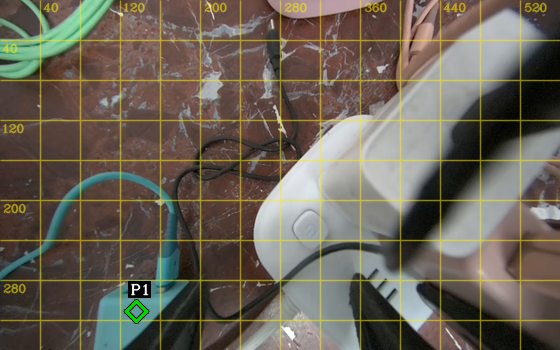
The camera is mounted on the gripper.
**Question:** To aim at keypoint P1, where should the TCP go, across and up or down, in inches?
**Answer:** Left by 2.8in, down by 0.6in

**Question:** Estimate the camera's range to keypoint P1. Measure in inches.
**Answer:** 3.9in

